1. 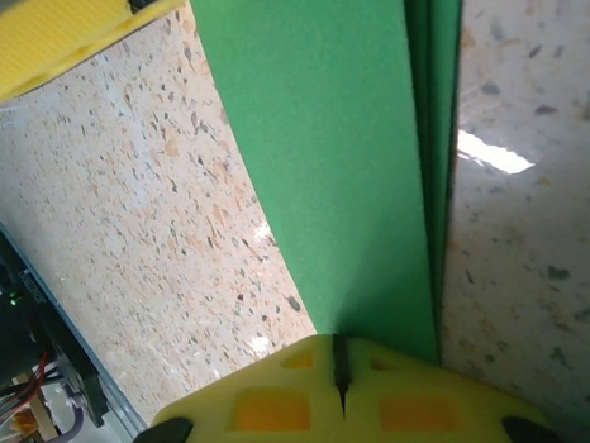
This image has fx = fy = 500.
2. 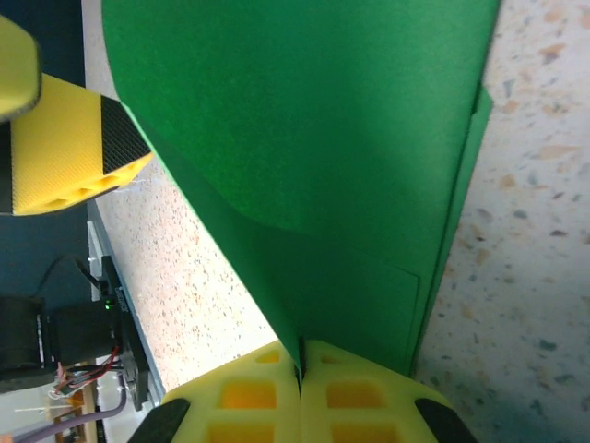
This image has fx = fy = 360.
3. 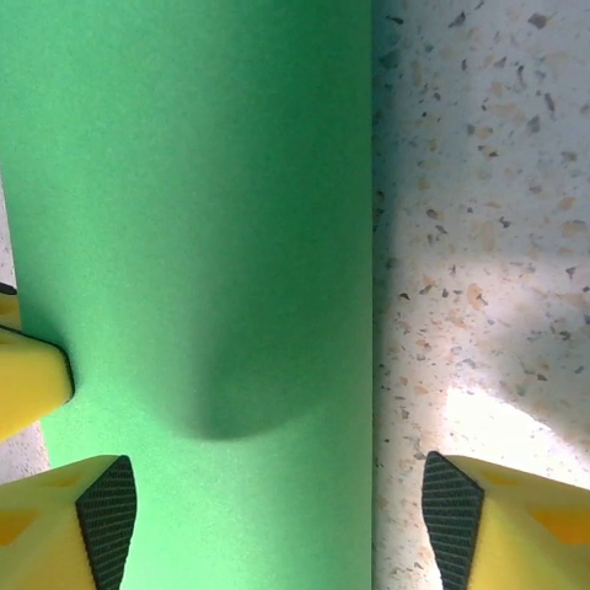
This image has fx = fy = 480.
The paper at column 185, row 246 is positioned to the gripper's left.
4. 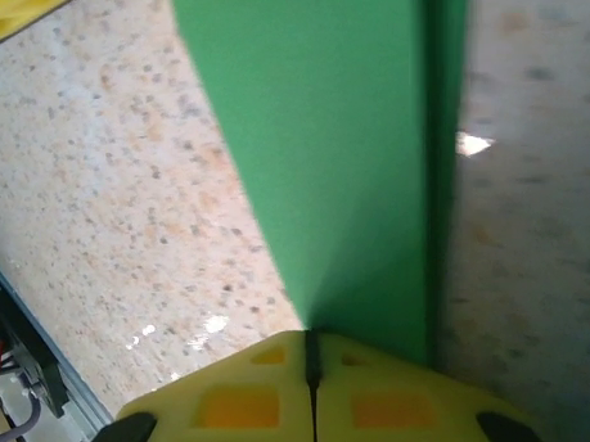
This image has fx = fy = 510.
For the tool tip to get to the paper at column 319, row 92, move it 0 cm right, 5 cm up and 0 cm back.
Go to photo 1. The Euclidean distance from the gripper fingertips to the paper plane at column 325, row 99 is 5 cm.
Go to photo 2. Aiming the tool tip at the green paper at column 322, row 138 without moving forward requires 0 cm right and 5 cm up.
